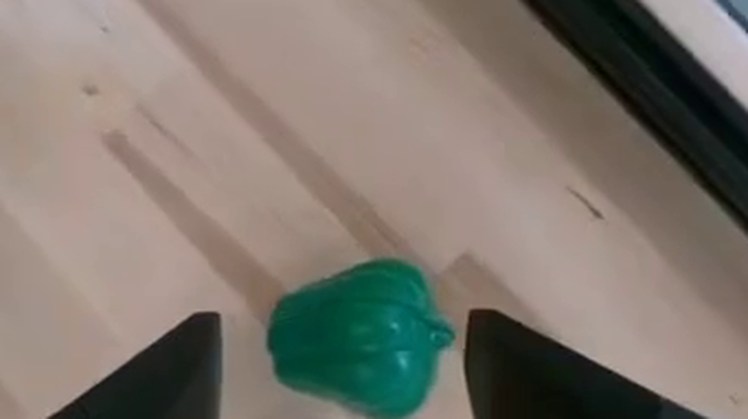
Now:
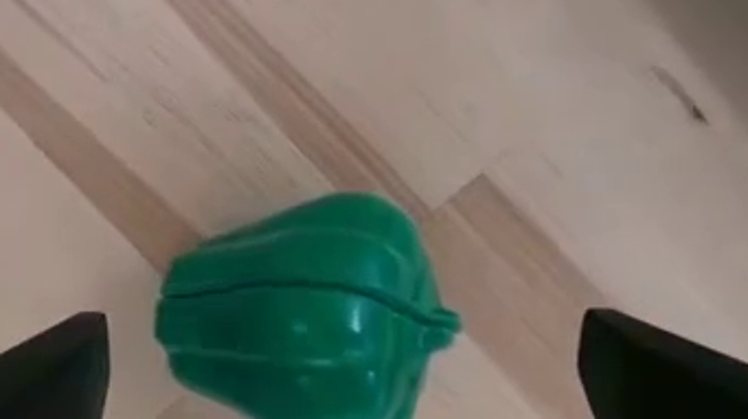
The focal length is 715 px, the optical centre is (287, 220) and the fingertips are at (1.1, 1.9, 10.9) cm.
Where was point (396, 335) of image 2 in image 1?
[418, 333]
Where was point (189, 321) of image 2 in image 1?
[288, 334]
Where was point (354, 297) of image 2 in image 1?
[392, 307]
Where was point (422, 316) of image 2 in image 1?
[432, 324]
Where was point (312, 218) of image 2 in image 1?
[361, 269]
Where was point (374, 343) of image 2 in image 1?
[405, 335]
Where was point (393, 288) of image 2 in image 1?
[414, 303]
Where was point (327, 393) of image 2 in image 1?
[377, 368]
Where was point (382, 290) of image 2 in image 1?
[408, 302]
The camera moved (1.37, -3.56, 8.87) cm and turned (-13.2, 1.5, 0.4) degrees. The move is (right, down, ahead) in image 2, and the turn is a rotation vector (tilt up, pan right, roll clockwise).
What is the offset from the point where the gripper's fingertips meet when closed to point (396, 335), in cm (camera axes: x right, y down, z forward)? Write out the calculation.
In image 1: (418, 333)
Lens distortion: small
Corrected for the turn = (418, 333) rotated by (13.2, -1.5, -0.4) degrees = (398, 166)
Disparity in y = 166 - 335 = -169 px
Pixels from centre = 166 - 220 = -54 px
Depth = (focal length · move down - pixels from centre · move ahead) / disparity = (715 · (-3.56) - (-54) · 8.87) / (-169) = (-2545.4 - (-478.98)) / (-169) = -2066.42 / (-169) = 12.2 cm
Right of the camera = (x - centre x) · depth / focal length = (396 - 287) · 12.2 / 715 = 1.9 cm
Down from the camera = (y - centre y) · depth / focal length = (335 - 220) · 12.2 / 715 = 2.0 cm
Offset = (right, down, depth) - fingertips = (1.9, 2.0, 12.2) - (1.1, 1.9, 10.9) = (0.8, 0.1, 1.3) cm
Between the fingers? maybe
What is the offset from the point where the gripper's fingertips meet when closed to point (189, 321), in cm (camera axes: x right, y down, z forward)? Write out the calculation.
In image 1: (288, 334)
Lens distortion: small
Corrected for the turn = (288, 334) rotated by (13.2, -1.5, -0.4) degrees = (269, 168)
Disparity in y = 168 - 321 = -153 px
Pixels from centre = 168 - 220 = -52 px
Depth = (focal length · move down - pixels from centre · move ahead) / disparity = (715 · (-3.56) - (-52) · 8.87) / (-153) = (-2545.4 - (-461.24)) / (-153) = -2084.16 / (-153) = 13.6 cm
Right of the camera = (x - centre x) · depth / focal length = (189 - 287) · 13.6 / 715 = -1.9 cm
Down from the camera = (y - centre y) · depth / focal length = (321 - 220) · 13.6 / 715 = 1.9 cm
Offset = (right, down, depth) - fingertips = (-1.9, 1.9, 13.6) - (1.1, 1.9, 10.9) = (-3.0, 0.0, 2.7) cm
Between the fingers? no
